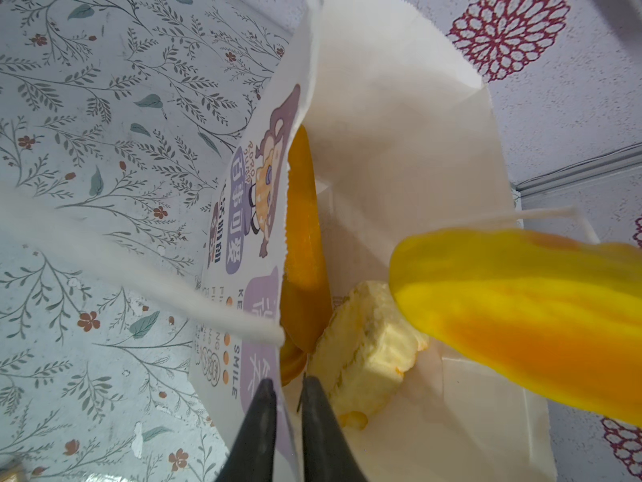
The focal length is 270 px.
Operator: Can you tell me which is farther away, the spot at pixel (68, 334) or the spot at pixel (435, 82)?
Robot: the spot at pixel (68, 334)
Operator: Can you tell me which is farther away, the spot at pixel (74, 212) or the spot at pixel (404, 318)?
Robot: the spot at pixel (74, 212)
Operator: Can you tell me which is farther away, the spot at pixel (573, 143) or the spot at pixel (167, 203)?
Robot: the spot at pixel (573, 143)
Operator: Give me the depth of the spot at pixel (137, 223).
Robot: 28.6 centimetres
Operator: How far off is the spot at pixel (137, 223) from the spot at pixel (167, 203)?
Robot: 4.0 centimetres
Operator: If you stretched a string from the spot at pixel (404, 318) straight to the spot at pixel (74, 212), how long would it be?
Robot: 32.7 centimetres
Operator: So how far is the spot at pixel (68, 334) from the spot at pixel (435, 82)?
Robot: 36.0 centimetres
